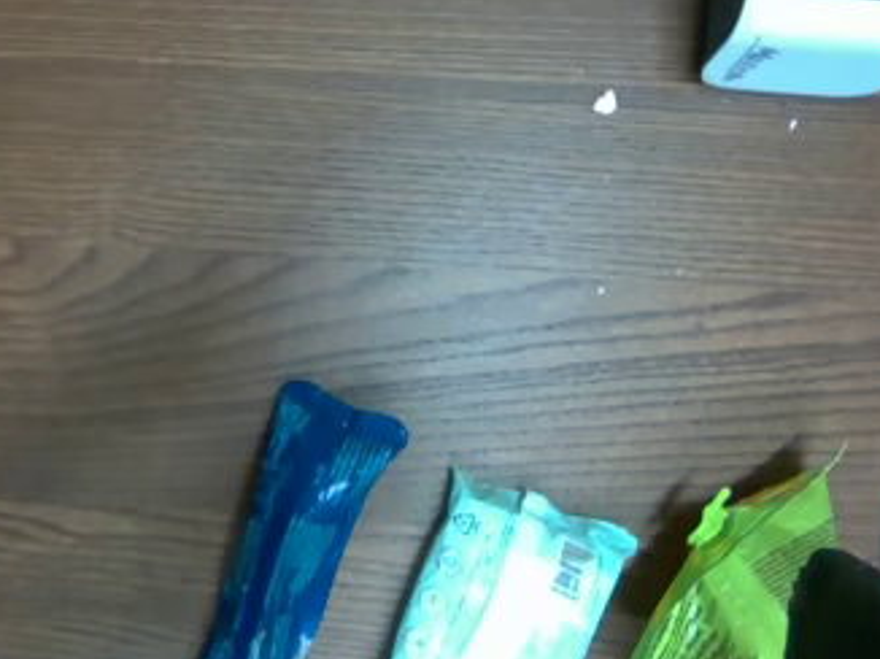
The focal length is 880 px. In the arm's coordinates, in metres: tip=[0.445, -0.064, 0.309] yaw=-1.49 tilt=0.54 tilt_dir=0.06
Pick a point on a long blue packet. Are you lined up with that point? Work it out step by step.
Long blue packet: at (338, 444)
Spot straight below the gripper: (302, 424)
Offset right in the picture ≈ 0.015 m
Offset up in the picture ≈ -0.008 m
Picture right, in the arm's axes = (cos(yaw), sin(yaw)) = (cos(-1.49), sin(-1.49)) = (0.081, -0.997)
Picture up, in the arm's axes = (-sin(yaw), cos(yaw)) = (0.997, 0.081)
Move = offset right · picture right + offset up · picture up = 0.015 · (0.081, -0.997) + (-0.008) · (0.997, 0.081) = (-0.007, -0.016) m
Target = tip + move = (0.445, -0.064) + (-0.007, -0.016) = (0.438, -0.080) m
Length of the move = √((-0.007)² + (-0.016)²) = 0.017 m
Lined up (within 0.02 m)? 0.017 < 0.02, so yes
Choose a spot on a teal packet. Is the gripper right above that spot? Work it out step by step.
Teal packet: at (522, 568)
Spot straight below the gripper: (302, 424)
Offset right in the picture ≈ 0.094 m
Offset up in the picture ≈ -0.061 m
Picture right, in the arm's axes = (cos(yaw), sin(yaw)) = (cos(-1.49), sin(-1.49)) = (0.081, -0.997)
Picture up, in the arm's axes = (-sin(yaw), cos(yaw)) = (0.997, 0.081)
Move = offset right · picture right + offset up · picture up = 0.094 · (0.081, -0.997) + (-0.061) · (0.997, 0.081) = (-0.053, -0.099) m
Target = tip + move = (0.445, -0.064) + (-0.053, -0.099) = (0.392, -0.163) m
Length of the move = √((-0.053)² + (-0.099)²) = 0.112 m
Lined up (within 0.02 m)? 0.112 ≥ 0.02, so no
